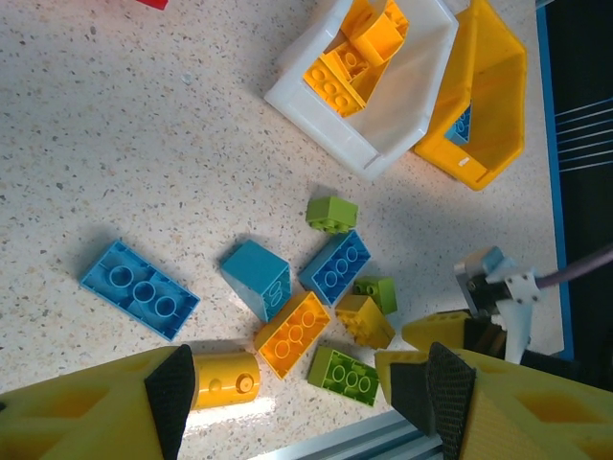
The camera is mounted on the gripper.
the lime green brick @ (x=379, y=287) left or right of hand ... right
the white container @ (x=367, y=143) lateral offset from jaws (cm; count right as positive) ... +4.6
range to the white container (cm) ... 31.8
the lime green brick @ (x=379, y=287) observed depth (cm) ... 33.0
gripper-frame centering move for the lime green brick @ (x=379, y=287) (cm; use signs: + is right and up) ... +6.0, -12.3
